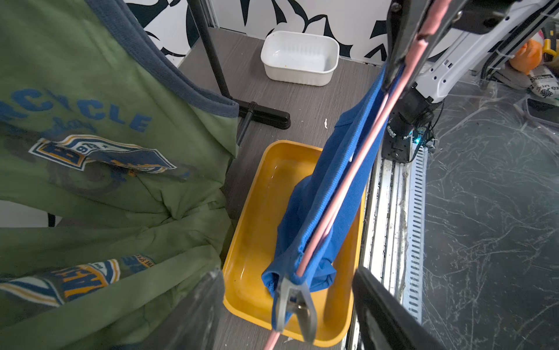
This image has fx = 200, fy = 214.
- Do you know how far the fingertips are from the yellow tray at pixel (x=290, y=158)? Reply in plain English.
- 43.7 centimetres away.
